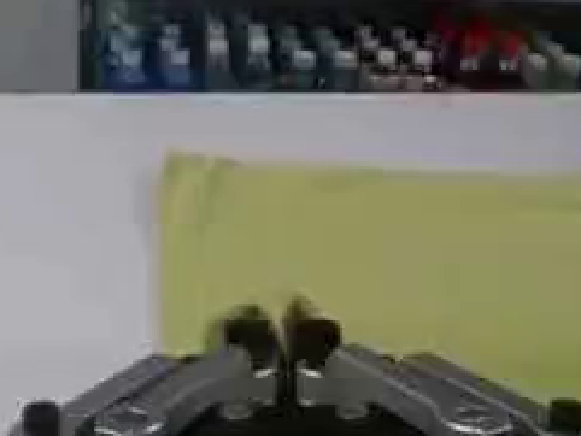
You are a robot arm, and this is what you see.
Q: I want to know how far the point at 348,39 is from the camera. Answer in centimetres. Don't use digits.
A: One hundred forty-six centimetres
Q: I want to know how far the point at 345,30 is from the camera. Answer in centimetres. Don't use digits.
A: One hundred forty-nine centimetres
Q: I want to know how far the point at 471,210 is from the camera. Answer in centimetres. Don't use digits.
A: Forty-four centimetres
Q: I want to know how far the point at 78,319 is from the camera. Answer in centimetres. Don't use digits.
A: Thirty-two centimetres
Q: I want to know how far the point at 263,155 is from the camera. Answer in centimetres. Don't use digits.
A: Forty-seven centimetres
